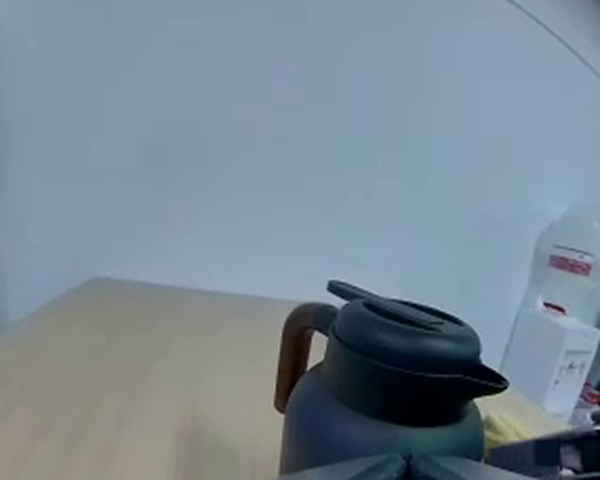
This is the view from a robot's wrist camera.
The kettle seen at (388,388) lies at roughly 14 cm from the camera.
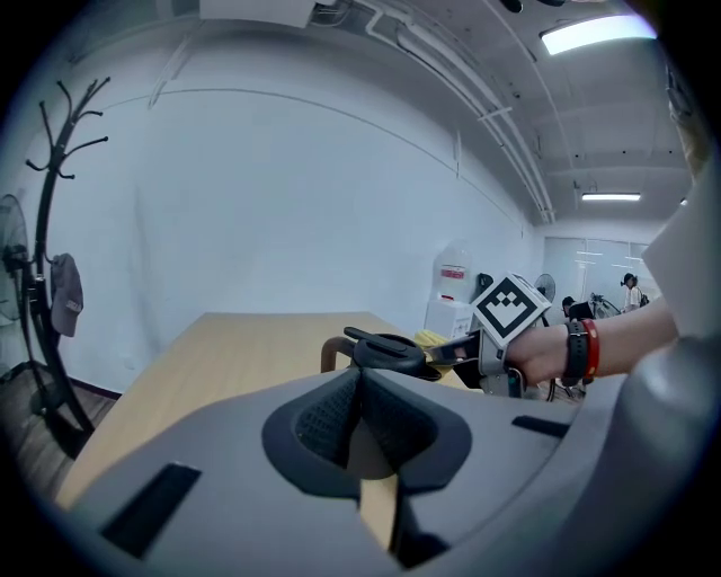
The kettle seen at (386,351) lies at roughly 21 cm from the camera.
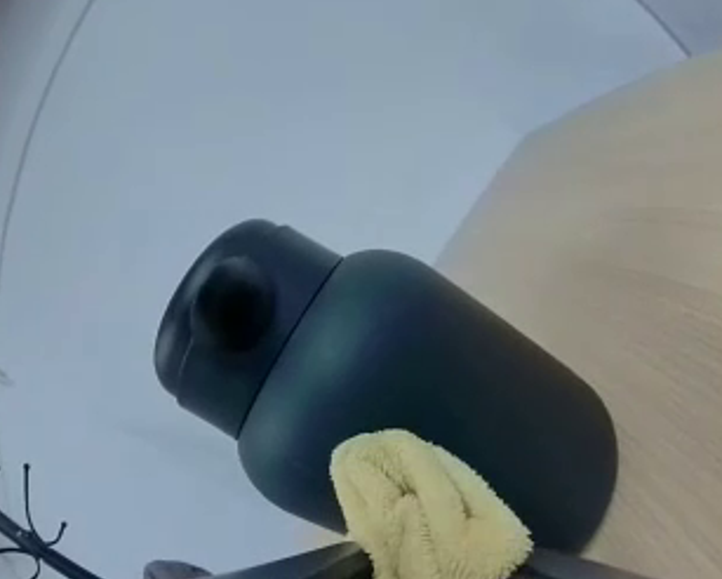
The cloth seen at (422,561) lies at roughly 8 cm from the camera.
